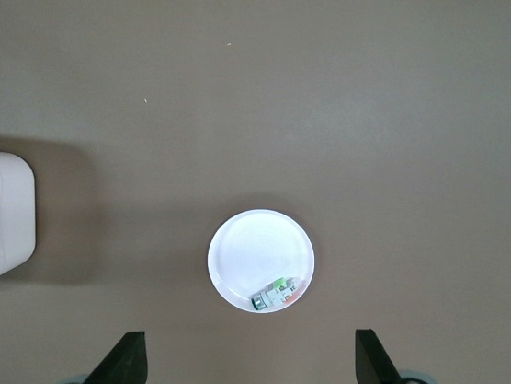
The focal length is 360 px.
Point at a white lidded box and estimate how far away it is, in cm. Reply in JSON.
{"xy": [1, 215], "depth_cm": 51.0}
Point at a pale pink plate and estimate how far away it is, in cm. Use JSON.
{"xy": [244, 252], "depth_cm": 62.8}
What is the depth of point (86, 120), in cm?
60.1
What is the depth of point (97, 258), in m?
0.635
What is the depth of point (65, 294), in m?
0.646
